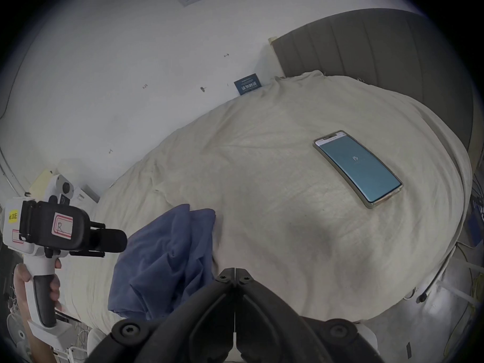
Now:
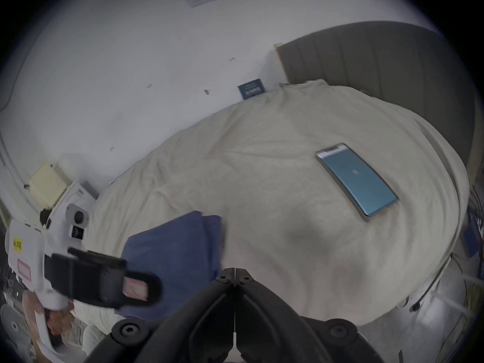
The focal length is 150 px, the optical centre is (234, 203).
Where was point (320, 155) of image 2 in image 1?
[318, 143]
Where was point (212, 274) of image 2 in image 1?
[207, 269]
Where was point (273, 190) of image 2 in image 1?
[270, 181]
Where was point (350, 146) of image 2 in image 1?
[349, 133]
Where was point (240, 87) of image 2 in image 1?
[236, 83]
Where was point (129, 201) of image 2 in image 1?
[128, 201]
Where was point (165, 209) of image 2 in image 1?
[162, 206]
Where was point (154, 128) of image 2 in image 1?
[152, 128]
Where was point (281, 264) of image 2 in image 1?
[280, 256]
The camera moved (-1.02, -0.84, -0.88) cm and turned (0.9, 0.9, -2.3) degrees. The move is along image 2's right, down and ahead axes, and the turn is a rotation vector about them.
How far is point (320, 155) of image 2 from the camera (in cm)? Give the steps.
In image 1: (318, 143)
Lens distortion: too large to triangulate
Depth by eye ~ 25.4 cm
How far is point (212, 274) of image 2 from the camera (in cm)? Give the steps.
In image 1: (207, 269)
Lens distortion: too large to triangulate
Depth by eye ~ 18.5 cm
